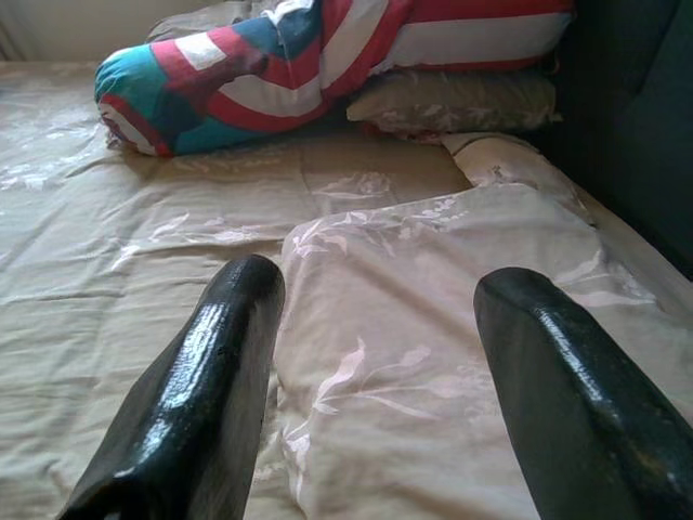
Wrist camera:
[request] If you measured from the camera, would point (382,455) or point (75,112) be closer?
[reply] point (382,455)
[request] Which lies at a shorter distance from the camera: point (397,169) or point (325,222)?
[reply] point (325,222)
[request] Am I right that point (558,194) is closer to the camera than point (37,129), or not?
[reply] yep
[request] Camera-to-point (662,60) range?
[reply] 65.2cm
